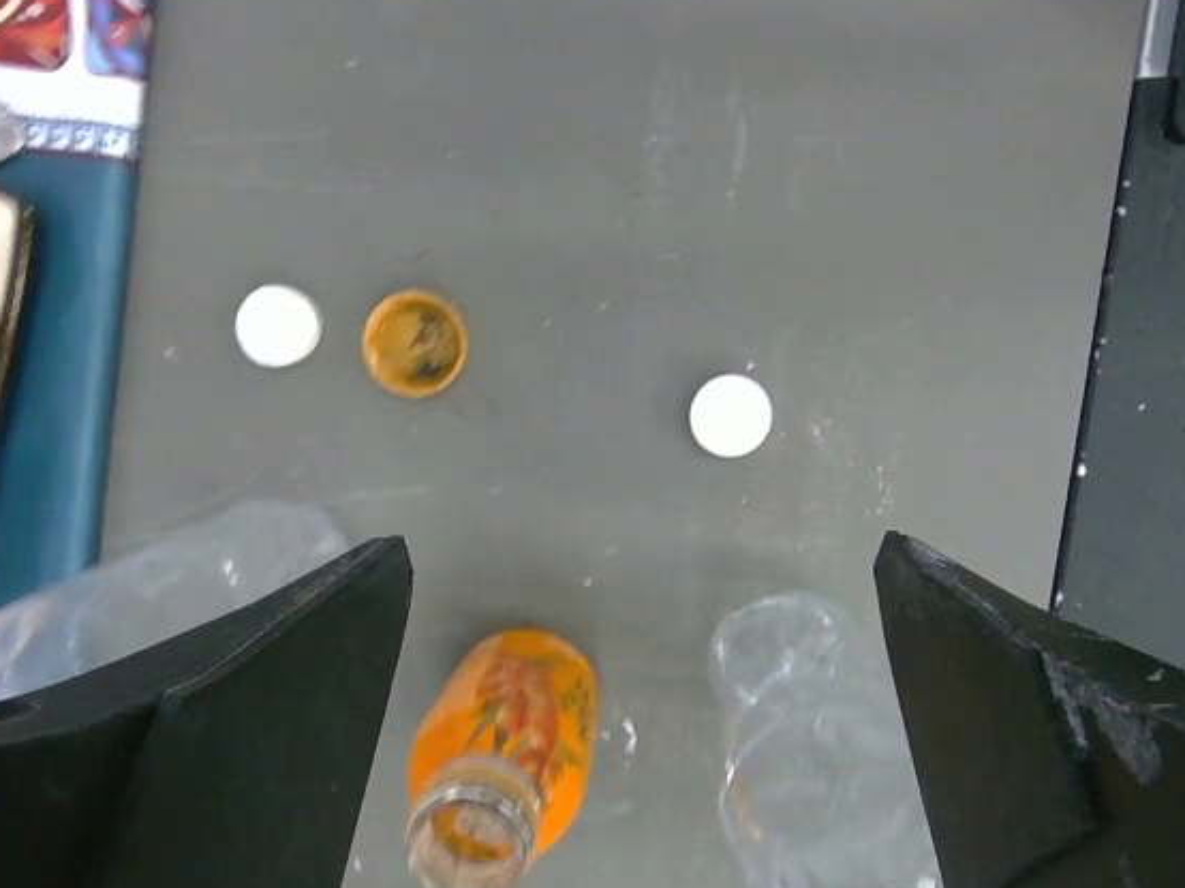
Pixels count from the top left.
Prompt: Name the smaller of the two real objects: the bottle near 501,758 or the white cap near 730,411.
Response: the white cap

Prompt: Compared to the bottle near 501,758, is the white cap near 730,411 more to the left or to the right in this photo?
Response: right

Prompt: For moving the white cap near 730,411 to the bottle near 501,758, state the direction in the image: up or down.
Response: down

